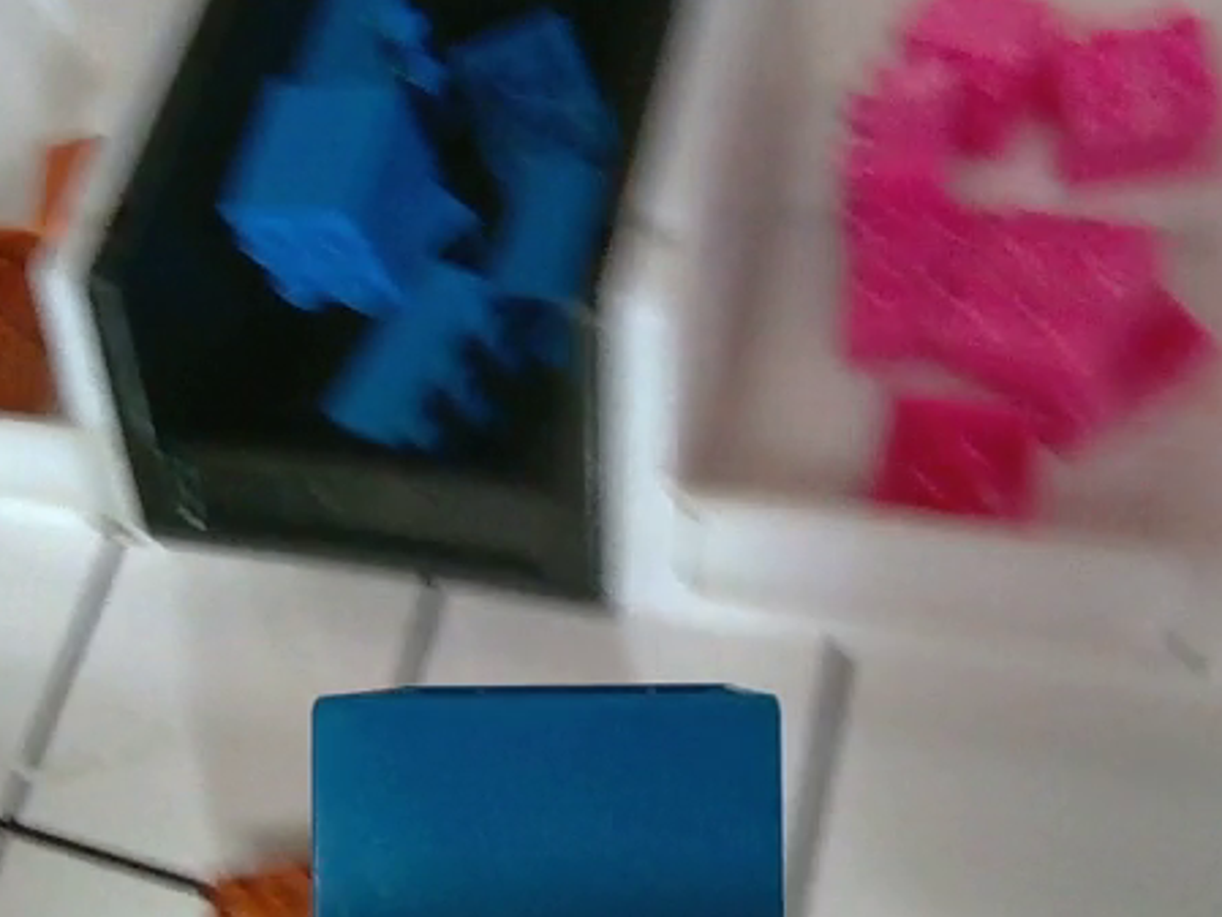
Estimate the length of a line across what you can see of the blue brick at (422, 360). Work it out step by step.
Real size ≈ 3.3 cm
Endpoints: (374, 327), (486, 405)
Apparent size = √((486 - 374)² + (405 - 327)²) = 136 px
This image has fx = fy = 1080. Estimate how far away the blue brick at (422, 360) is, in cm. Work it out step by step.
Depth = focal length × real size / apparent size = 1080 × 3.3 / 136 = 26.2 cm
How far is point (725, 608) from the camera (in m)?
0.215
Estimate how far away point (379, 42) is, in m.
0.274
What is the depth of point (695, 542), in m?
0.210
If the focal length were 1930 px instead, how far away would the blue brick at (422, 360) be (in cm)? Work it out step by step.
Depth = focal length × real size / apparent size = 1930 × 3.3 / 136 = 46.8 cm
